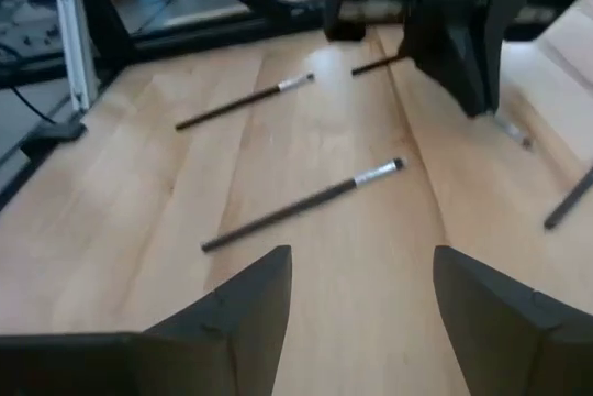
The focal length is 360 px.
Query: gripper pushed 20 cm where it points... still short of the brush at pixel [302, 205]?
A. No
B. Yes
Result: A. No
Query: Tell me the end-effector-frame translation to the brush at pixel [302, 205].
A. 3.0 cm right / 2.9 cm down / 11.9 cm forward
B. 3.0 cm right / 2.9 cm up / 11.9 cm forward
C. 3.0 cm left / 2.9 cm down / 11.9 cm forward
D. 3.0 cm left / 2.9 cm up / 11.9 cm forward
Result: C. 3.0 cm left / 2.9 cm down / 11.9 cm forward
